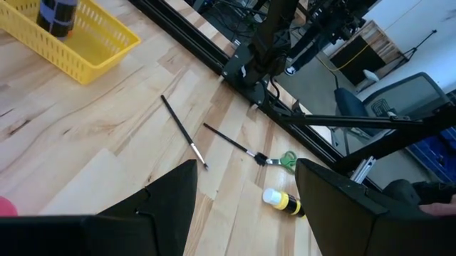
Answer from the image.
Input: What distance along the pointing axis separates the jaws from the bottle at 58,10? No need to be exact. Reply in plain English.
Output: Along where the gripper points, the separation between its tips and the bottle at 58,10 is 24 cm.
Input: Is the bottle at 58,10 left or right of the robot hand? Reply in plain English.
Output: Horizontally, the bottle at 58,10 is offset from the gripper to the left.
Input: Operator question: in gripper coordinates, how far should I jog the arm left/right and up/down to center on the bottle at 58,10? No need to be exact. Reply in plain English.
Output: The in-plane displacement from the gripper axis to the bottle at 58,10 amounts to 24 cm left and 10 cm up.
